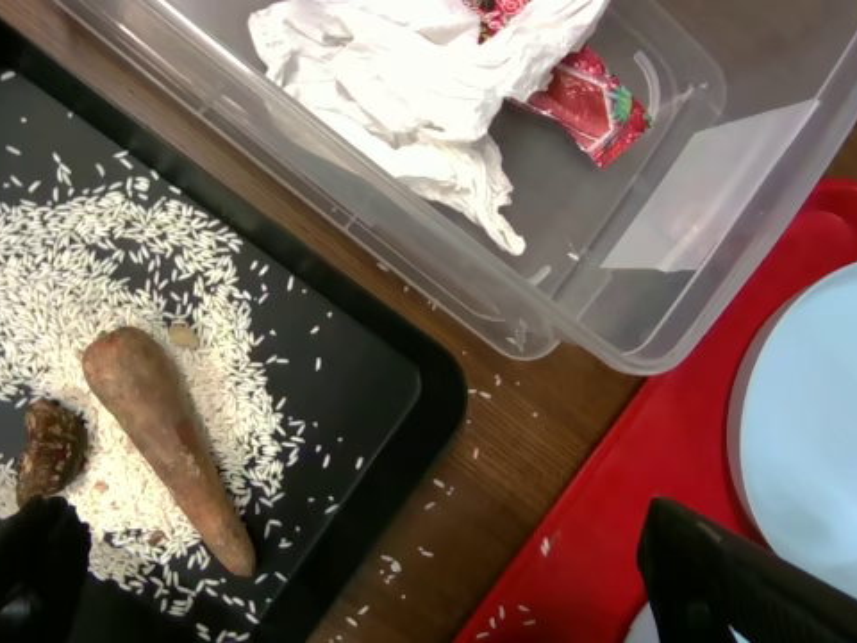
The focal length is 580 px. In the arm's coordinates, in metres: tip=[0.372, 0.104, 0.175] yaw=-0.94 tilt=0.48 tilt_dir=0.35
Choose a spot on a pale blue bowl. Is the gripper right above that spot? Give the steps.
Pale blue bowl: at (832, 449)
Going straight down, the gripper lands at: (306, 393)
Error right in the picture ≈ 0.291 m
Error up in the picture ≈ -0.032 m
Picture right, in the arm's axes = (cos(yaw), sin(yaw)) = (cos(-0.94), sin(-0.94)) = (0.590, -0.808)
Picture up, in the arm's axes = (-sin(yaw), cos(yaw)) = (0.808, 0.590)
Move = error right · picture right + error up · picture up = 0.291 · (0.590, -0.808) + (-0.032) · (0.808, 0.590) = (0.146, -0.254) m
New position = tip + move = (0.372, 0.104) + (0.146, -0.254) = (0.518, -0.150) m
Length of the move = √(0.146² + (-0.254)²) = 0.293 m
Lined up (within 0.02 m)? 0.293 ≥ 0.02, so no
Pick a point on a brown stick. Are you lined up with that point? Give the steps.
Brown stick: at (131, 368)
Going straight down, the gripper lands at: (306, 393)
Error right in the picture ≈ -0.071 m
Error up in the picture ≈ 0.015 m
Picture right, in the arm's axes = (cos(yaw), sin(yaw)) = (cos(-0.94), sin(-0.94)) = (0.590, -0.808)
Picture up, in the arm's axes = (-sin(yaw), cos(yaw)) = (0.808, 0.590)
Move = error right · picture right + error up · picture up = -0.071 · (0.590, -0.808) + 0.015 · (0.808, 0.590) = (-0.030, 0.066) m
New position = tip + move = (0.372, 0.104) + (-0.030, 0.066) = (0.342, 0.170) m
Length of the move = √((-0.030)² + 0.066²) = 0.072 m
Lined up (within 0.02 m)? 0.072 ≥ 0.02, so no
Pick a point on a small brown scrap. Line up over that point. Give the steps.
Small brown scrap: at (50, 458)
Going straight down, the gripper lands at: (306, 393)
Error right in the picture ≈ -0.107 m
Error up in the picture ≈ -0.024 m
Picture right, in the arm's axes = (cos(yaw), sin(yaw)) = (cos(-0.94), sin(-0.94)) = (0.590, -0.808)
Picture up, in the arm's axes = (-sin(yaw), cos(yaw)) = (0.808, 0.590)
Move = error right · picture right + error up · picture up = -0.107 · (0.590, -0.808) + (-0.024) · (0.808, 0.590) = (-0.083, 0.072) m
New position = tip + move = (0.372, 0.104) + (-0.083, 0.072) = (0.289, 0.176) m
Length of the move = √((-0.083)² + 0.072²) = 0.110 m
Lined up before the move (within 0.02 m)? 0.110 ≥ 0.02, so no
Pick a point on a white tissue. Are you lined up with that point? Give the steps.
White tissue: at (384, 65)
Going straight down, the gripper lands at: (306, 393)
Error right in the picture ≈ 0.031 m
Error up in the picture ≈ 0.147 m
Picture right, in the arm's axes = (cos(yaw), sin(yaw)) = (cos(-0.94), sin(-0.94)) = (0.590, -0.808)
Picture up, in the arm's axes = (-sin(yaw), cos(yaw)) = (0.808, 0.590)
Move = error right · picture right + error up · picture up = 0.031 · (0.590, -0.808) + 0.147 · (0.808, 0.590) = (0.137, 0.062) m
New position = tip + move = (0.372, 0.104) + (0.137, 0.062) = (0.509, 0.166) m
Length of the move = √(0.137² + 0.062²) = 0.150 m
Lined up (within 0.02 m)? 0.150 ≥ 0.02, so no
